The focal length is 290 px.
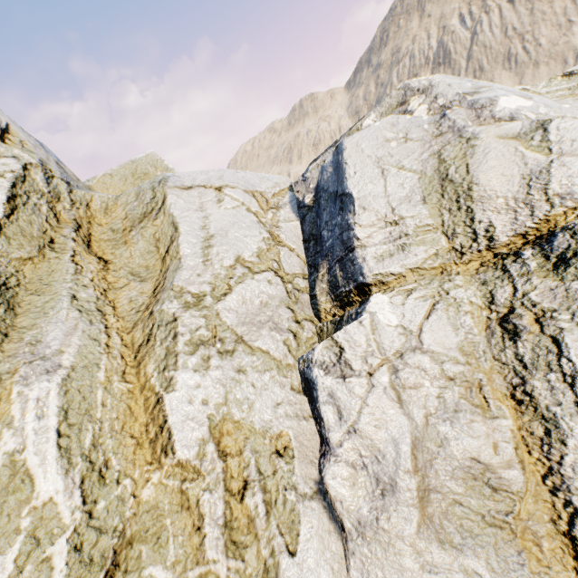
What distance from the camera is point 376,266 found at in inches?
171

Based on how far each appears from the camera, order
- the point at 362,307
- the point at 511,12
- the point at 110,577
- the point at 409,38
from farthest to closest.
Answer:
the point at 409,38
the point at 511,12
the point at 362,307
the point at 110,577

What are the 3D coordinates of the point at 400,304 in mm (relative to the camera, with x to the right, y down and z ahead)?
(1542, 218, 3998)

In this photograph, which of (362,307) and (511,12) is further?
(511,12)

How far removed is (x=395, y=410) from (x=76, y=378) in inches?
148

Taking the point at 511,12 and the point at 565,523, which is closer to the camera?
the point at 565,523

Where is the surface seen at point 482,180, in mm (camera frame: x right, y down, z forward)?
(2772, -1553, 4157)

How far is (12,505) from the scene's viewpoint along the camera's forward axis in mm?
2463

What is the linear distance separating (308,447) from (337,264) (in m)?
2.89

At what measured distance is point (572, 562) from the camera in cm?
275

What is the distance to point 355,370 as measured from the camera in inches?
154

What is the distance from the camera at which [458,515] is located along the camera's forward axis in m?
3.09

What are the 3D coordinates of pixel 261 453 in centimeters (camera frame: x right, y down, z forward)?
(-35, 205, 362)

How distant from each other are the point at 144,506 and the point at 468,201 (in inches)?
222

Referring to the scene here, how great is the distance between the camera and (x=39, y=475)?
2633 millimetres

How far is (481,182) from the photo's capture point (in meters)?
4.16

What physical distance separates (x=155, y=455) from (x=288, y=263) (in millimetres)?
3882

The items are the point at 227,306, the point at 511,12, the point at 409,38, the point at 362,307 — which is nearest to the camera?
the point at 362,307

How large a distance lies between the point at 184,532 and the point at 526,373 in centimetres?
415

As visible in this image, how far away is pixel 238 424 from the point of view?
374 centimetres

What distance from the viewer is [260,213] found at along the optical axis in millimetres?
6668

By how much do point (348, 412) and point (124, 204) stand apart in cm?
593
